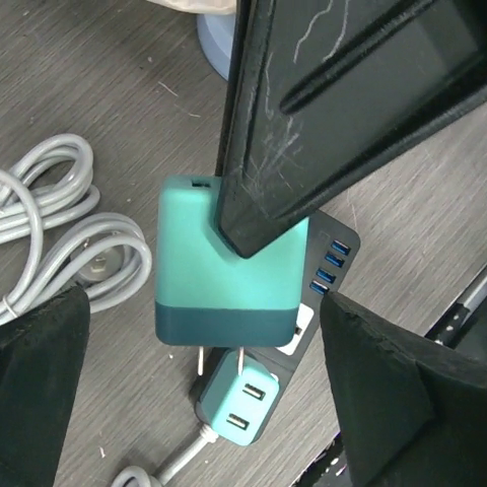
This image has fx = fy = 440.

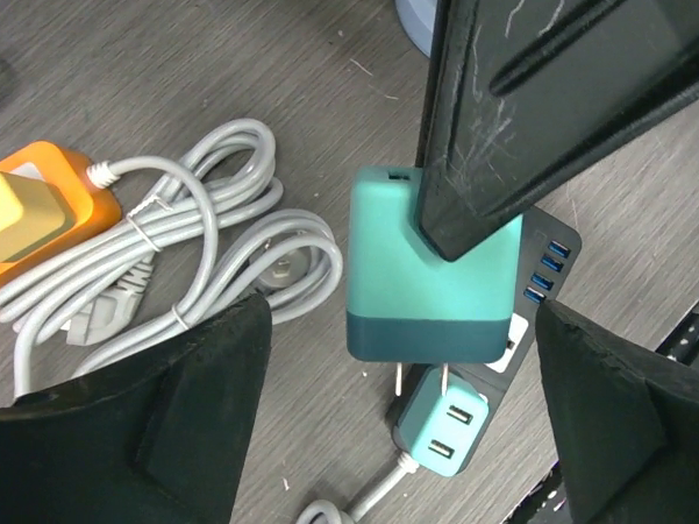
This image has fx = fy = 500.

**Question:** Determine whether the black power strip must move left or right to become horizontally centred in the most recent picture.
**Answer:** Left.

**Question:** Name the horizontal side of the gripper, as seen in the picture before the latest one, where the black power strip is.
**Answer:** Right.

